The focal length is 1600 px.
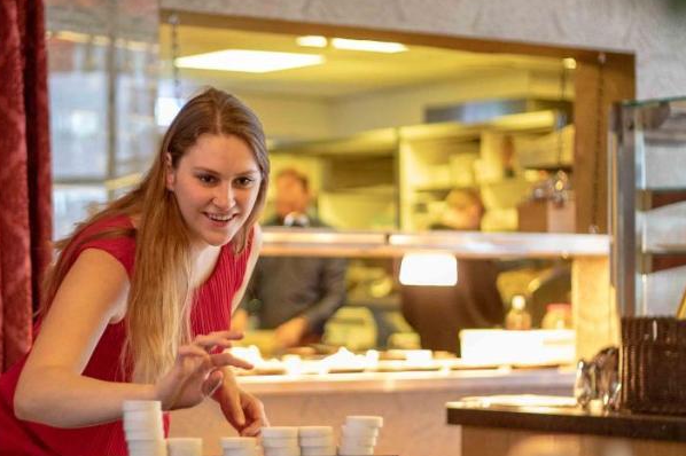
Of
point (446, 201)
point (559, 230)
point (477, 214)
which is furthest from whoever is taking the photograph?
point (446, 201)

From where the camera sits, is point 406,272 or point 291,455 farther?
point 406,272

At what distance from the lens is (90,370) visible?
327 cm

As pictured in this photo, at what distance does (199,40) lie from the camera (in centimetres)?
866

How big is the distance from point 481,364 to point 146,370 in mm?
3338

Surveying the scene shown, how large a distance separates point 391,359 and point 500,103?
12.5 feet

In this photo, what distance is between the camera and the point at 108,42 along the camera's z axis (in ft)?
17.9

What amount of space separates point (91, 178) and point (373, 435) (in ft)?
9.65

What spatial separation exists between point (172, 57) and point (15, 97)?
0.67 meters

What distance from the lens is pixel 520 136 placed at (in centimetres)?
979

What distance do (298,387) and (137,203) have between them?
2.50 m

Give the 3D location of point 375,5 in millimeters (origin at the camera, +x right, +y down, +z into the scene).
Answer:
(122, -843, 6098)

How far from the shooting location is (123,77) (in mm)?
5497

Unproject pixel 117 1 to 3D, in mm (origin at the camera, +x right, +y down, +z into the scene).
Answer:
(-776, -781, 5484)

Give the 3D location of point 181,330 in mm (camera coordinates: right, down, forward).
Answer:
(-318, 203, 3147)

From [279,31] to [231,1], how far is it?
35 cm

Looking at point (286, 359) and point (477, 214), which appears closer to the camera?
point (286, 359)

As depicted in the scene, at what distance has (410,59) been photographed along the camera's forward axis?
32.6 ft

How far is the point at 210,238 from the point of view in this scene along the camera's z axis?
3157 millimetres

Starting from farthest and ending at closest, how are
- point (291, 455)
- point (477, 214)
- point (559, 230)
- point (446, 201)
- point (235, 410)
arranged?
point (446, 201) > point (477, 214) > point (559, 230) > point (235, 410) > point (291, 455)

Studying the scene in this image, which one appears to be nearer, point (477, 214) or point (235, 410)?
point (235, 410)

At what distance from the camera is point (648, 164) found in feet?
17.5

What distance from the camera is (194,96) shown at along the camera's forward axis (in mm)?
3230
